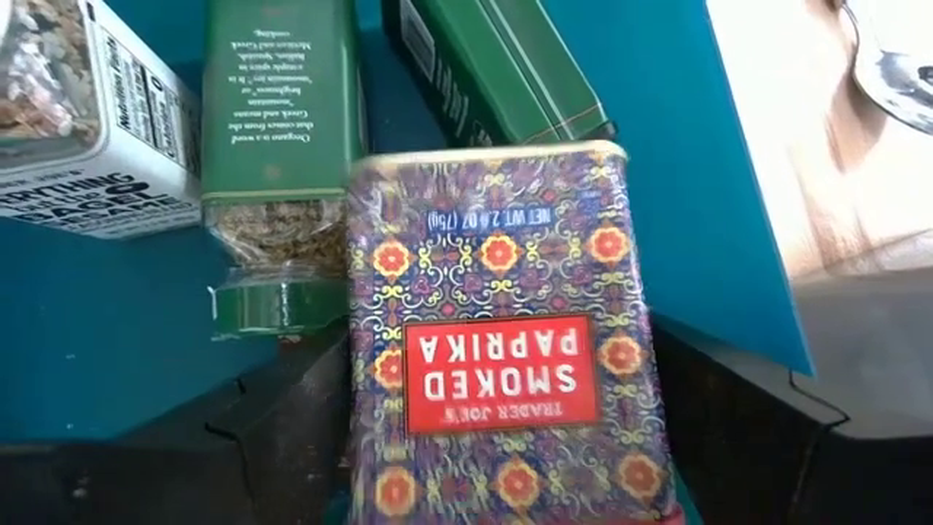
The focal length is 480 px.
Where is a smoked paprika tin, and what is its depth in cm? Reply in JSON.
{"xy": [510, 410], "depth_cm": 8.4}
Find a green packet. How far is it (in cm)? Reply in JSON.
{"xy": [286, 139], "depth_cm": 12.8}
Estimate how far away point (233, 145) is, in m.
0.127
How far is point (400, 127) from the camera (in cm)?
17.9
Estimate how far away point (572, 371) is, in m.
0.085
